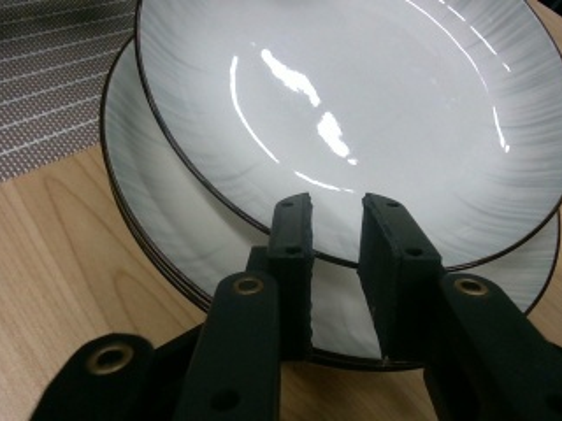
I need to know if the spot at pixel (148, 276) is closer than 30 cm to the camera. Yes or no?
yes

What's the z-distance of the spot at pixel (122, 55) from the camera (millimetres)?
That's 128 mm.

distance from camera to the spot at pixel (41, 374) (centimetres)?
11.7 cm from the camera.

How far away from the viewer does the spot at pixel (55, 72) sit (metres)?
Around 0.181 m.

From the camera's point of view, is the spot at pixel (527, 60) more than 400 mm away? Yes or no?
no

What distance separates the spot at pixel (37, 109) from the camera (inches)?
Around 6.6 in.

